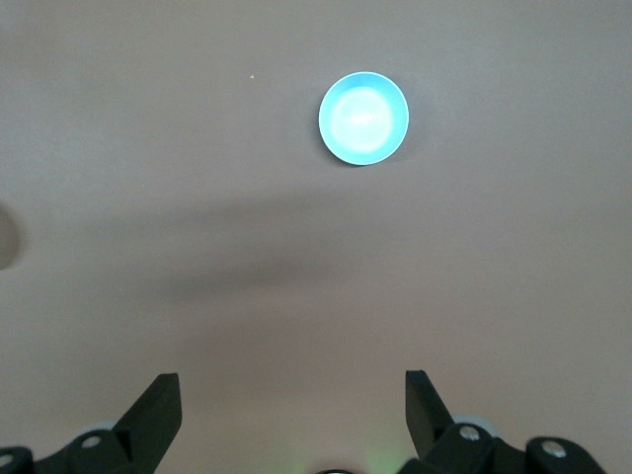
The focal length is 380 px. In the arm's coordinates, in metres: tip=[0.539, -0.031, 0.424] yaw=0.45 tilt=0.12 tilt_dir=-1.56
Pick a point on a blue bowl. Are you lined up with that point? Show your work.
Blue bowl: at (363, 117)
Spot straight below the gripper: (322, 214)
Gap right in the image ≈ 0.060 m
Gap up in the image ≈ 0.140 m
Image right, in the arm's axes = (cos(yaw), sin(yaw)) = (cos(0.45), sin(0.45)) = (0.900, 0.435)
Image up, in the arm's axes = (-sin(yaw), cos(yaw)) = (-0.435, 0.900)
Move = gap right × image right + gap up × image up = 0.060 × (0.900, 0.435) + 0.140 × (-0.435, 0.900) = (-0.007, 0.152) m
Target = tip + move = (0.539, -0.031) + (-0.007, 0.152) = (0.532, 0.121) m
Length of the move = √((-0.007)² + 0.152²) = 0.152 m
Lined up (within 0.02 m)? 0.152 ≥ 0.02, so no
